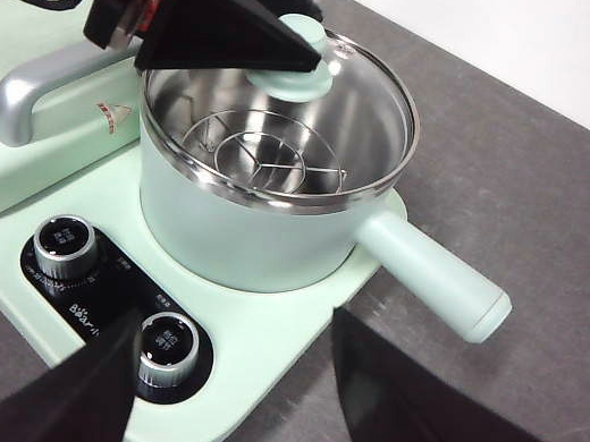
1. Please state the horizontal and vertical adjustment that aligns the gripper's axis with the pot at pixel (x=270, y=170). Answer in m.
right 0.023 m and down 0.032 m
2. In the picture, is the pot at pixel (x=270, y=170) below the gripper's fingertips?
no
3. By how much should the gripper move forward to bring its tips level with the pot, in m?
about 0.227 m
